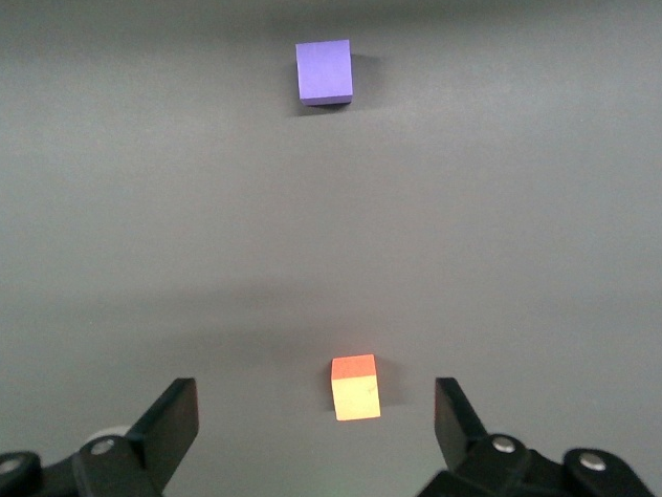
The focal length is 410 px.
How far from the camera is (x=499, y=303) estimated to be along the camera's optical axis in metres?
0.566

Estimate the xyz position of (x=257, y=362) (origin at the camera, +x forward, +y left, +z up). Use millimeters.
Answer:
(599, 109, -168)

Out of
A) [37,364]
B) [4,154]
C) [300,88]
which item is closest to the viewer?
[300,88]

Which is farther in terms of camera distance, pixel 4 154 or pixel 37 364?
pixel 37 364

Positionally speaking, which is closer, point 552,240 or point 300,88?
point 300,88

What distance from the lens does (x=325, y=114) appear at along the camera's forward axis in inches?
20.56

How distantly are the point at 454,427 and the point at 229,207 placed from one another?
477 millimetres

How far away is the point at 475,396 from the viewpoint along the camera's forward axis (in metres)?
0.598

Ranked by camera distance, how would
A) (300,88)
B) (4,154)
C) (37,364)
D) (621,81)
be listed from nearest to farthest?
(300,88), (621,81), (4,154), (37,364)

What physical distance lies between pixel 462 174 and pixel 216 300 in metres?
0.381

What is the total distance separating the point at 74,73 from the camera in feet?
1.715

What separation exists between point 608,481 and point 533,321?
53.5 cm

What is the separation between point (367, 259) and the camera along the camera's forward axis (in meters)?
0.560

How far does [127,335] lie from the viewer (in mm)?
597

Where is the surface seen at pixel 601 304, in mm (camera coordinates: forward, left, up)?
(561, -381, -79)

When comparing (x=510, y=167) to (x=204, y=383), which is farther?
(x=204, y=383)

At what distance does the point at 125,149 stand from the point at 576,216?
611 mm

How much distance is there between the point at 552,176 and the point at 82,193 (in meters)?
0.634

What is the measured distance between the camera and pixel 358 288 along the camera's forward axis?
569mm

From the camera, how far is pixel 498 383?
591mm

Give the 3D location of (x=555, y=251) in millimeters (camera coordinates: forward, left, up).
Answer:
(548, -307, -4)

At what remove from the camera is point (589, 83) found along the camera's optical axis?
50.3 cm

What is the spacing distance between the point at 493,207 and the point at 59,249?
1.989 ft
